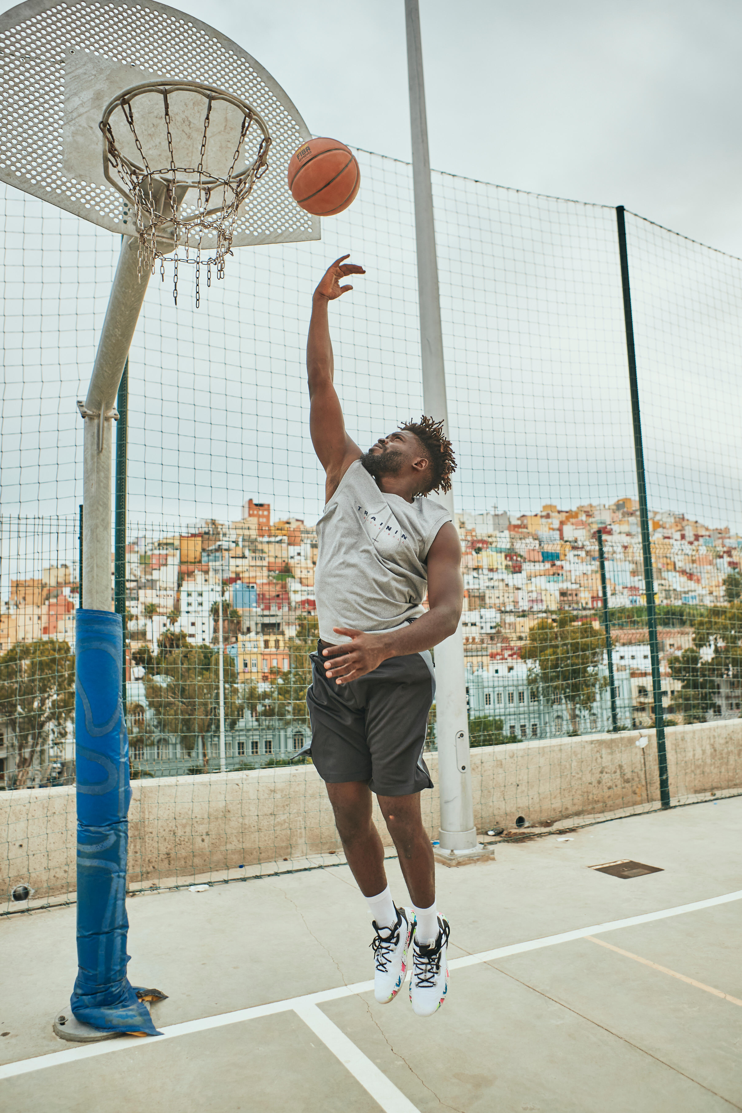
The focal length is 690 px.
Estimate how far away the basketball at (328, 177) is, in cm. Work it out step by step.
Opposite edges: (323, 137), (323, 216)
True size ≈ 29.6 cm
Size in the image = 216 - 137 = 79 px
Depth = focal length · true size / size in the image = 690 · 29.6 / 79 = 258.5 cm
